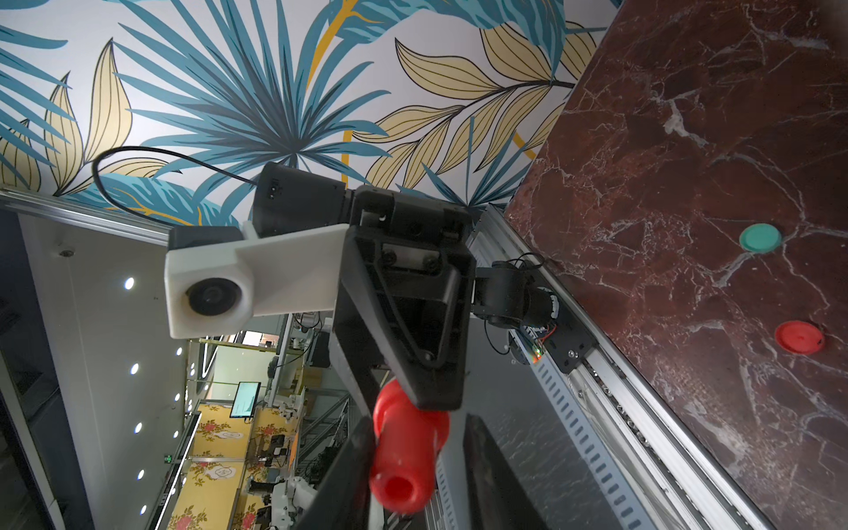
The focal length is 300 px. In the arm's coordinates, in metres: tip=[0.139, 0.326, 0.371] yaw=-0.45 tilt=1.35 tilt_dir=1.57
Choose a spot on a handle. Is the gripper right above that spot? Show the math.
Handle: pixel (403, 458)
Spot straight below the gripper: (435, 431)
Gap right in the picture ~ 0.013 m (as if seen from straight overhead; perspective puts the point's pixel left of the landing spot)
Gap up in the picture ~ -0.008 m
Picture right, in the arm's axes = (cos(yaw), sin(yaw)) = (cos(-0.45), sin(-0.45)) = (0.900, -0.435)
Picture up, in the arm's axes = (-sin(yaw), cos(yaw)) = (0.435, 0.900)
Move = gap right * picture right + gap up * picture up = 0.013 * (0.900, -0.435) + (-0.008) * (0.435, 0.900) = (0.008, -0.013) m
Target = tip + move = (0.139, 0.326) + (0.008, -0.013) = (0.147, 0.313) m
Length of the move = sqrt(0.008**2 + (-0.013)**2) = 0.015 m
Lined up (within 0.02 m)? 0.015 < 0.02, so yes
